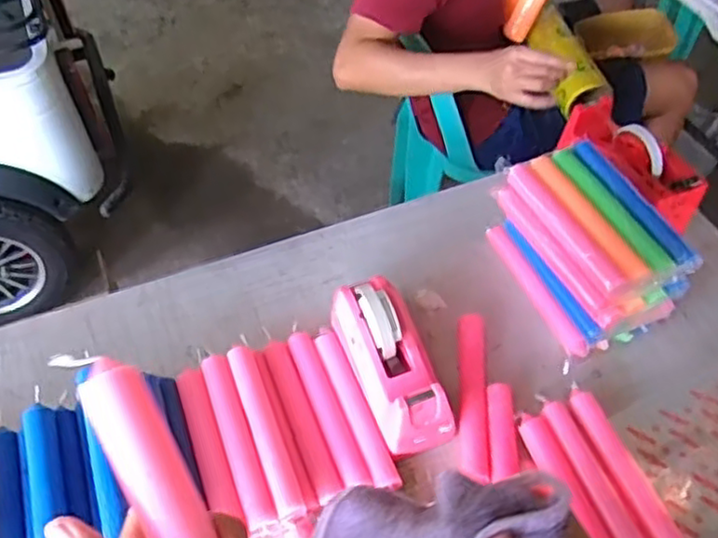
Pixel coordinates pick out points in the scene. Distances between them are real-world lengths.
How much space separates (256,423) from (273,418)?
1.8 centimetres

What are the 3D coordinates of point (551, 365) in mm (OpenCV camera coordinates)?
(218, 109, 773)

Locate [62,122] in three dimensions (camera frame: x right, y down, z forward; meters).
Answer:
(-0.614, -0.303, 1.424)

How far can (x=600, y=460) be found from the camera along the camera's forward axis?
0.682 metres

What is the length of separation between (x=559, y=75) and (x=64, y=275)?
120.2cm

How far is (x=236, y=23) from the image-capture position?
2530mm

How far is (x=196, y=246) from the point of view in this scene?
6.129ft

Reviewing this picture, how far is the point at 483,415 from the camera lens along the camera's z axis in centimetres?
71.4

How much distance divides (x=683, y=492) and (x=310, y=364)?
40.3cm

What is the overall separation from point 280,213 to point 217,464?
129.0 cm

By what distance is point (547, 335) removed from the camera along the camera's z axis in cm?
79.8

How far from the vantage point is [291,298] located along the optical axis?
0.852 meters

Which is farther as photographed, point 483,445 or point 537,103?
point 537,103

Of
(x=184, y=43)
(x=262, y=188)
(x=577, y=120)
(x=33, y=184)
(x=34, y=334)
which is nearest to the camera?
(x=34, y=334)

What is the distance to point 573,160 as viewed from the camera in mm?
793

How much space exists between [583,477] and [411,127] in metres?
0.941

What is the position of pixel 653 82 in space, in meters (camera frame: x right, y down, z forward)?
(0.610, -0.386, 1.438)

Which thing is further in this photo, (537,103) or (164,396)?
(537,103)

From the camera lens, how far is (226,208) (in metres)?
1.912

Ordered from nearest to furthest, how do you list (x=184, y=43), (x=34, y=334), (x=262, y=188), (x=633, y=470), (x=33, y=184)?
1. (x=633, y=470)
2. (x=34, y=334)
3. (x=33, y=184)
4. (x=262, y=188)
5. (x=184, y=43)

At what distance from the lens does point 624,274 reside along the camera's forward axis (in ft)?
2.297

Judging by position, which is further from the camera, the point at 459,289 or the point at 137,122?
the point at 137,122

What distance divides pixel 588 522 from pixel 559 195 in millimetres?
348
